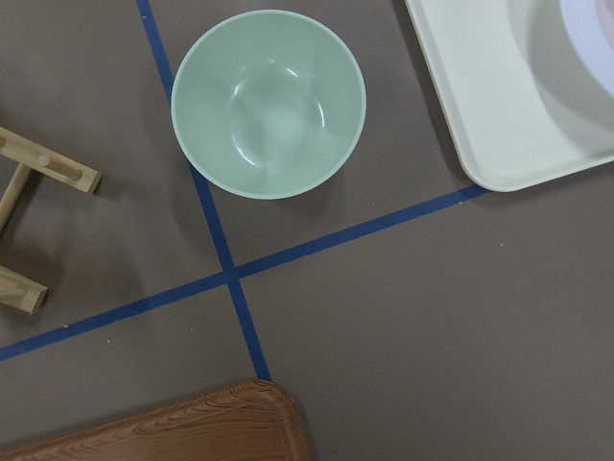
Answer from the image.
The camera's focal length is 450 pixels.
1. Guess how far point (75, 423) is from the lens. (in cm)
I'd say 34.6 centimeters.
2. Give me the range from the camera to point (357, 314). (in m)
Estimated at 0.348 meters.
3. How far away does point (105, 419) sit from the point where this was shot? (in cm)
The camera is 34.6 centimeters from point (105, 419).
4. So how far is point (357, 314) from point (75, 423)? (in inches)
My estimate is 9.3 inches.
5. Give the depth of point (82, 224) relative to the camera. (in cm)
Close to 36.0 centimeters.
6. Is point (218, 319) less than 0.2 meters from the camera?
no
